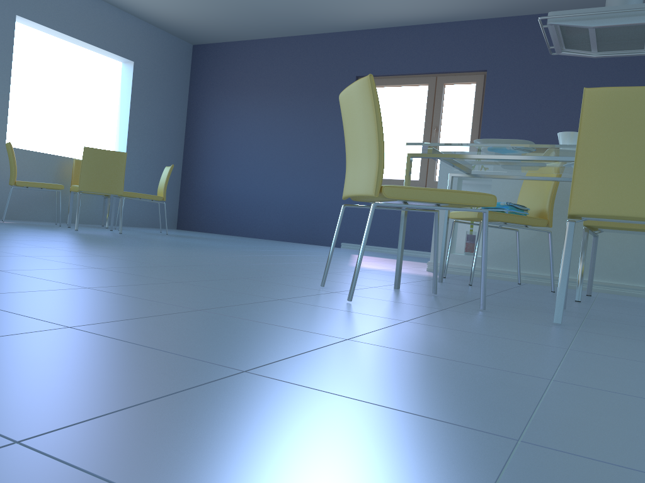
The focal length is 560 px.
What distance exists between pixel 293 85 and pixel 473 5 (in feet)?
7.54

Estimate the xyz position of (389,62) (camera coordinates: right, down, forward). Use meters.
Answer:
(0.74, -1.98, 6.19)

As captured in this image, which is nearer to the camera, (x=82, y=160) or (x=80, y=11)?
(x=82, y=160)

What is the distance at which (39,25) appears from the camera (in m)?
5.63

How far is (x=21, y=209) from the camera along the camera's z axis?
5.61 m

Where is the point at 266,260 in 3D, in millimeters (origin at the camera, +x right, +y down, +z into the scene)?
(-328, 108, 3250)

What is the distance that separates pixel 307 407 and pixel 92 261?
178cm

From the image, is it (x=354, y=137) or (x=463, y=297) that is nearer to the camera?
(x=354, y=137)

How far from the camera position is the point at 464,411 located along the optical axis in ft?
2.40

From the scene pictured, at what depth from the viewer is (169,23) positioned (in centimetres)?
676

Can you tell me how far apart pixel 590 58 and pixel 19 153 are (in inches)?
220

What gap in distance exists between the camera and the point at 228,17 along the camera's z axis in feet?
20.9

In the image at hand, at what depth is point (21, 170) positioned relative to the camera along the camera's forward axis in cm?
557

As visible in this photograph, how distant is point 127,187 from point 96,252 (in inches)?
172

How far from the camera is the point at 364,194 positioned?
69.4 inches

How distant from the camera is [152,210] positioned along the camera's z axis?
7173 mm

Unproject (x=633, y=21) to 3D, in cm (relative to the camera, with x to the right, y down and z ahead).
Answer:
(176, -125, 316)

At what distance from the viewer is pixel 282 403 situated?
0.69 metres

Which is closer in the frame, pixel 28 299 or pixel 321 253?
pixel 28 299

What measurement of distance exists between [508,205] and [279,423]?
249 centimetres

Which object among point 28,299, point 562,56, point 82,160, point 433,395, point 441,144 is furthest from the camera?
point 562,56

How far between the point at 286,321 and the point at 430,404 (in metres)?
0.57

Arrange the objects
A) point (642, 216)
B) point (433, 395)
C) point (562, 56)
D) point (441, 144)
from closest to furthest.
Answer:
point (433, 395), point (642, 216), point (441, 144), point (562, 56)
